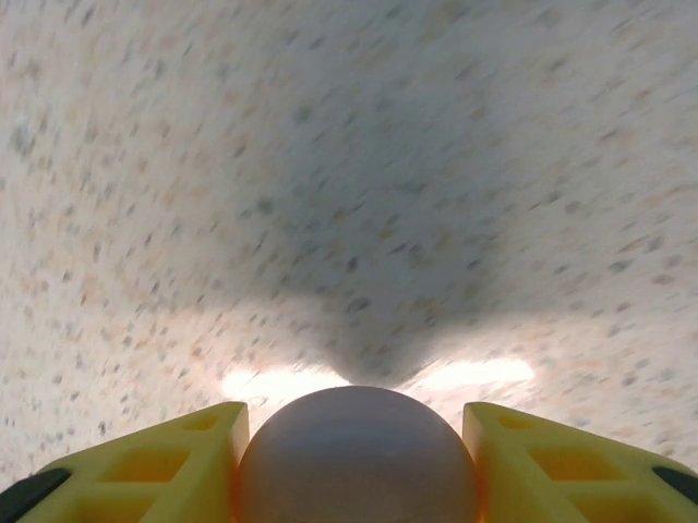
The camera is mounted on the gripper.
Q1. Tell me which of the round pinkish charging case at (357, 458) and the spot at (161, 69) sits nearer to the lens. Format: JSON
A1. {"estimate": "round pinkish charging case at (357, 458)"}

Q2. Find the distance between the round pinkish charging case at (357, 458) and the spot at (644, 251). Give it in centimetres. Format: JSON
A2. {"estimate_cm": 9.3}

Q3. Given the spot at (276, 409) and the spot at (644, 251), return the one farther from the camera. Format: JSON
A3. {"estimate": "spot at (276, 409)"}

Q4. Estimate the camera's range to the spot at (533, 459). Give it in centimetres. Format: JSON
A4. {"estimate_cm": 6.8}

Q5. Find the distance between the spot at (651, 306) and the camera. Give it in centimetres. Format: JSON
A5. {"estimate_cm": 11.5}

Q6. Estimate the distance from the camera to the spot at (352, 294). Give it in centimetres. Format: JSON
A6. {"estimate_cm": 12.3}

